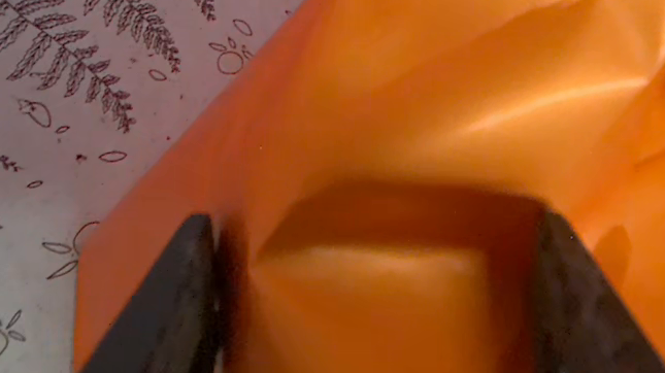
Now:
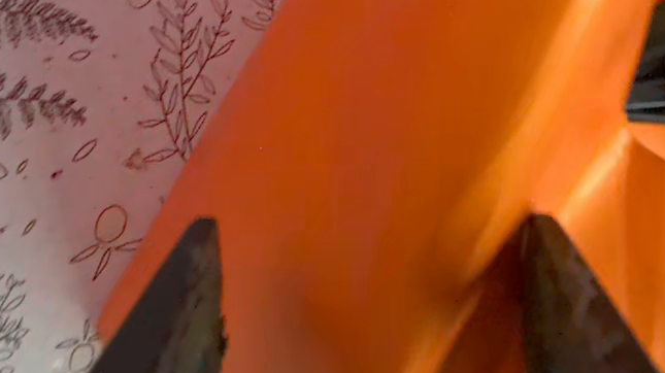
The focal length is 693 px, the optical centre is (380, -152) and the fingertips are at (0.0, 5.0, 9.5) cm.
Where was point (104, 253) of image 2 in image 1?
[70, 262]
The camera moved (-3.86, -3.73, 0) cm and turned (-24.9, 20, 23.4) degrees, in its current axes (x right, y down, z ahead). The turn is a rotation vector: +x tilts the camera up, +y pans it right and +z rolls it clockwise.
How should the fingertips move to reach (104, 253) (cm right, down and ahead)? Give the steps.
Same point in image 1: (70, 262)
Lens distortion: small
With the camera's turn undone = (70, 262) rotated by (24.9, -20, -23.4) degrees = (-33, 94)
Parallax in y = 94 - 253 = -159 px
Pixels from centre = 94 - (-152) = 246 px
Depth = (focal length * move down - pixels from centre * move ahead) / parallax = (693 * (-3.73) - 246 * 0) / (-159) = (-2584.89 - 0) / (-159) = -2584.89 / (-159) = 16.3 cm
Right of the camera ≈ -6.4 cm
Down from the camera ≈ 8.9 cm
Offset = (right, down, depth) - fingertips = (-6.4, 8.9, 16.3) - (0.0, 5.0, 9.5) = (-6.4, 3.9, 6.8) cm
Between the fingers? no
